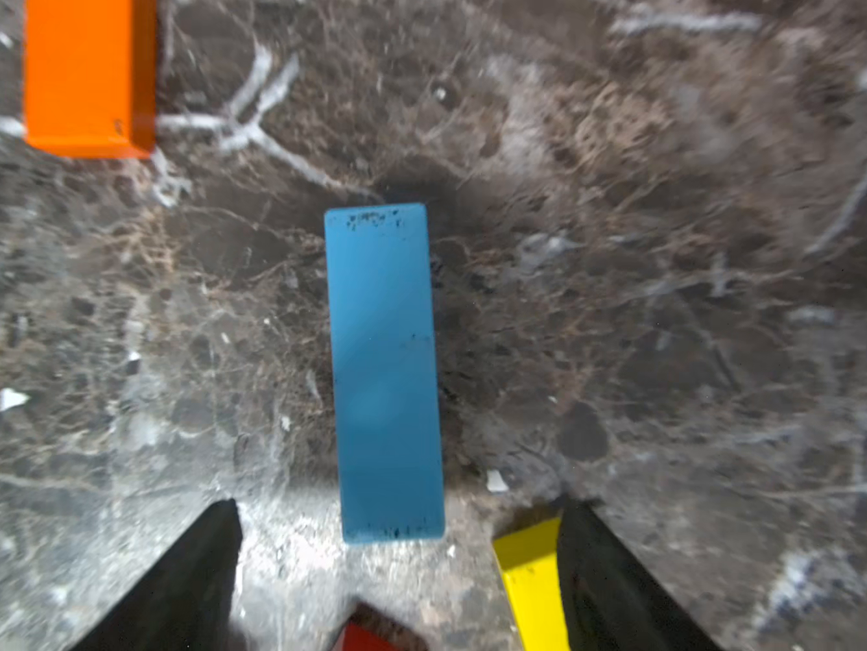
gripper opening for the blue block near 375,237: 2.8 cm
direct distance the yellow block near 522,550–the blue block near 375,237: 9.5 cm
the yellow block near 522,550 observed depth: 12.7 cm
